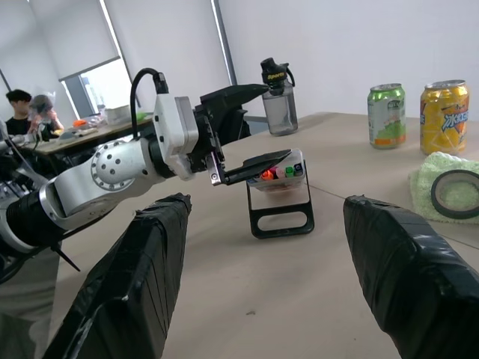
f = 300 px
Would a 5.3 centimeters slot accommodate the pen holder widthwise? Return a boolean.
False
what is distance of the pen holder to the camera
36.6 centimeters.
